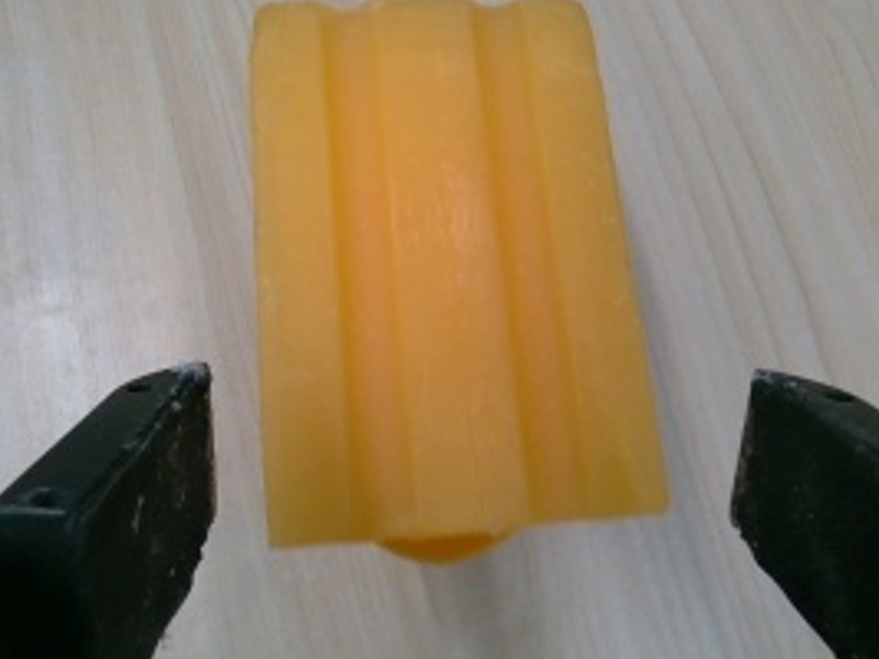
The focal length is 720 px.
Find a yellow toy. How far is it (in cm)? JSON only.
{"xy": [455, 268], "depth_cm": 13.3}
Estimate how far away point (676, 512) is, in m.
0.212
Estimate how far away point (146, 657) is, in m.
0.076
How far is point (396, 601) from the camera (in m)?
0.202
